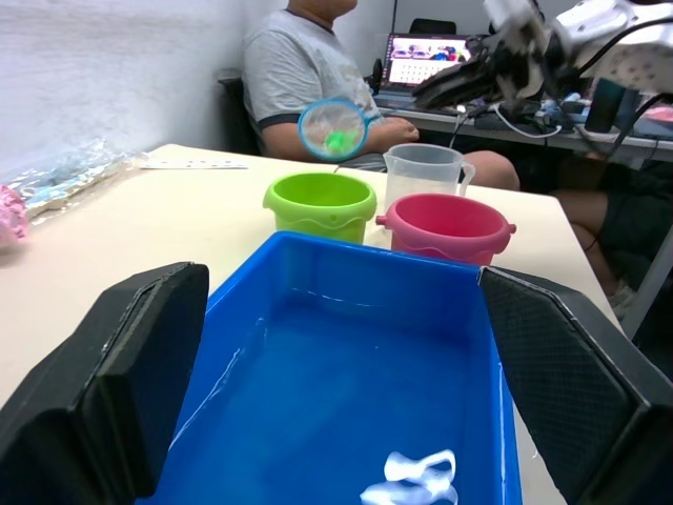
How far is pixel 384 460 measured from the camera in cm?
24.6

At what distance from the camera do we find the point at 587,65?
354 millimetres

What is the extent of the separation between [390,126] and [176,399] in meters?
0.923

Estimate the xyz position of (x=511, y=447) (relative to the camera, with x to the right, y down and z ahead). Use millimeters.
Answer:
(83, 90, 187)

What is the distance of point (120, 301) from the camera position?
0.068 metres

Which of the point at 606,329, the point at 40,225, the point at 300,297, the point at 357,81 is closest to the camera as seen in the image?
the point at 606,329

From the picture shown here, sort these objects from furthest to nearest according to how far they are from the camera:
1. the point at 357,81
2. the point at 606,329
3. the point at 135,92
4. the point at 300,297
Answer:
the point at 357,81
the point at 135,92
the point at 300,297
the point at 606,329

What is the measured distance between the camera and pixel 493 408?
20.6 cm

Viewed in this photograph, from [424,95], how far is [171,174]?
0.498m

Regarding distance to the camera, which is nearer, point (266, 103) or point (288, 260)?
point (288, 260)

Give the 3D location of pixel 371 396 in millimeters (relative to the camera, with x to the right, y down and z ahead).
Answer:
(29, 103, 294)

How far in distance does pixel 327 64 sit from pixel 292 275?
2.640 feet

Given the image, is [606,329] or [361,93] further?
[361,93]

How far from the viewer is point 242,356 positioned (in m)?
0.311

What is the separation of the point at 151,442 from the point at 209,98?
103.5 centimetres

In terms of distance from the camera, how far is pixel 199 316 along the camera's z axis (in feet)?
0.299

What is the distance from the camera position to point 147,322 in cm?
6.4

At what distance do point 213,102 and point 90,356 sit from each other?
1044 millimetres

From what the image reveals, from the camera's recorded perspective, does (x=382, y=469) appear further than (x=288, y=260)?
No

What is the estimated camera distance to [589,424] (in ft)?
0.198

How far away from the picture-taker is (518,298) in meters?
0.081

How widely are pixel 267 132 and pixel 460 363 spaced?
0.810m

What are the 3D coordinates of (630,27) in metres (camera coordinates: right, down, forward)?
(0.252, -0.187, 0.340)
